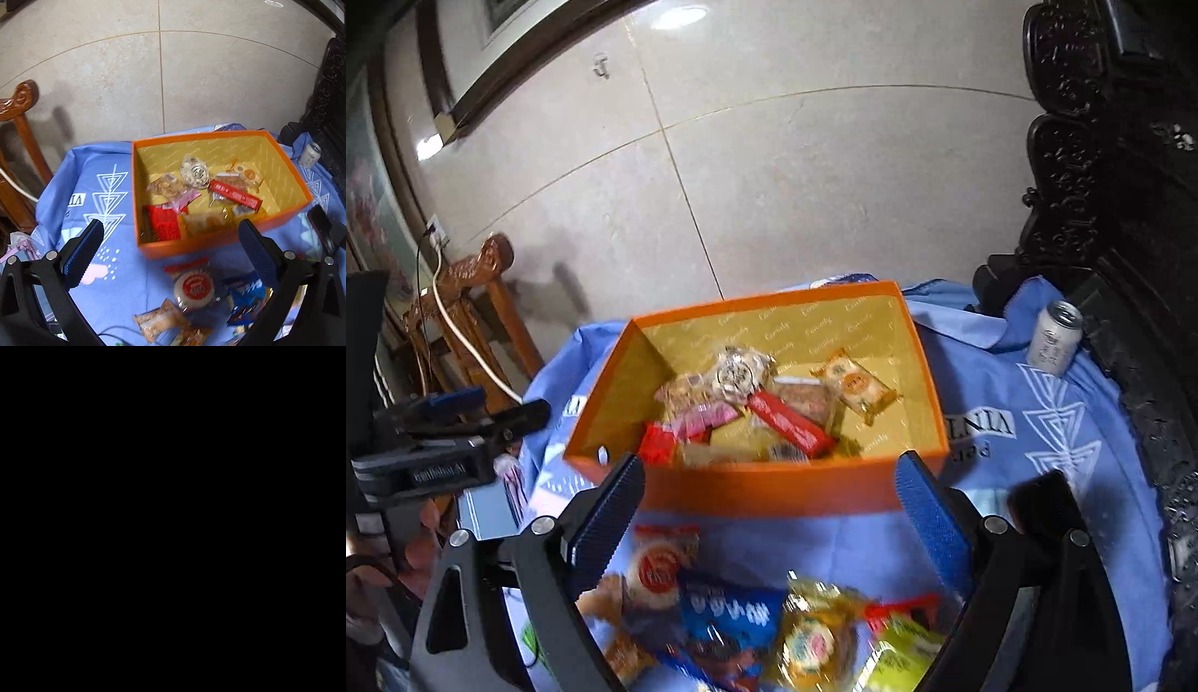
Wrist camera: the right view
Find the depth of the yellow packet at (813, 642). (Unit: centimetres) 17.8 centimetres
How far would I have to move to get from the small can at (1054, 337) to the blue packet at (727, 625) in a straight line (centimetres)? 44.0 centimetres
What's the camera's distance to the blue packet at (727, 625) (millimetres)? 189 millimetres
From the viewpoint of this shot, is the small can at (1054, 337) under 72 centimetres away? yep
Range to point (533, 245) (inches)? 19.7 inches
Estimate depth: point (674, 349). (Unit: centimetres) 45.1 centimetres
